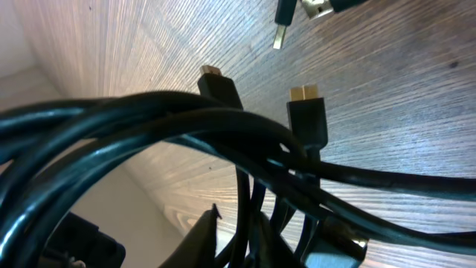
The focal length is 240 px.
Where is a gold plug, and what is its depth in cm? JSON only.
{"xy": [305, 92], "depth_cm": 10.4}
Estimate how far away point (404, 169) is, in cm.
15.4
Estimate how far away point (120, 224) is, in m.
0.733
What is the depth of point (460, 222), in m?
0.151
